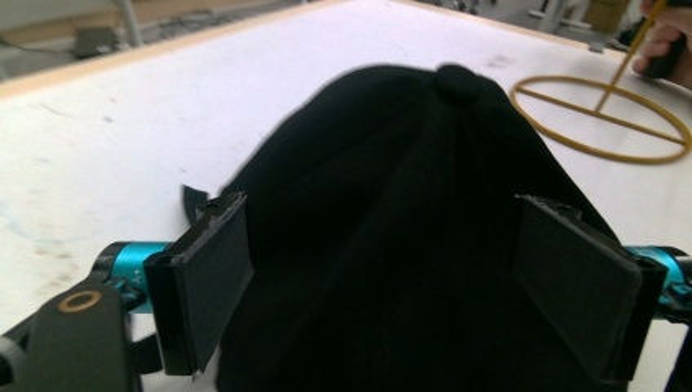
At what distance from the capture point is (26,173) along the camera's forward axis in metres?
0.234

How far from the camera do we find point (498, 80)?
1.295 ft

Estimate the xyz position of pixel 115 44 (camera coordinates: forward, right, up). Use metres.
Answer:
(1.936, -1.275, 0.832)

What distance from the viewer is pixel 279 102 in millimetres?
328

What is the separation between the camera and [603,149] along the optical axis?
0.300 meters

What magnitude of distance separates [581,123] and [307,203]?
1.009 ft

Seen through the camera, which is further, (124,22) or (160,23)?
(160,23)

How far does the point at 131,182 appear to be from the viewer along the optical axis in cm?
23.5

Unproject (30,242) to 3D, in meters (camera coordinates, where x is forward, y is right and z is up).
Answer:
(0.194, -0.175, -0.026)

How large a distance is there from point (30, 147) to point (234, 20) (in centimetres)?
267.5

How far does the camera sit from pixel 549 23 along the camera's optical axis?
2.674 m

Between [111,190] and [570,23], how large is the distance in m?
3.641

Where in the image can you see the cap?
(408, 214)

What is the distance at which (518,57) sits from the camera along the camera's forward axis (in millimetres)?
454

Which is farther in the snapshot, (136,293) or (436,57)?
(436,57)

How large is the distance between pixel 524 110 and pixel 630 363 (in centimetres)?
32.7

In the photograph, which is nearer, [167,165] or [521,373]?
[521,373]

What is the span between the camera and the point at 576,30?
2.848 metres
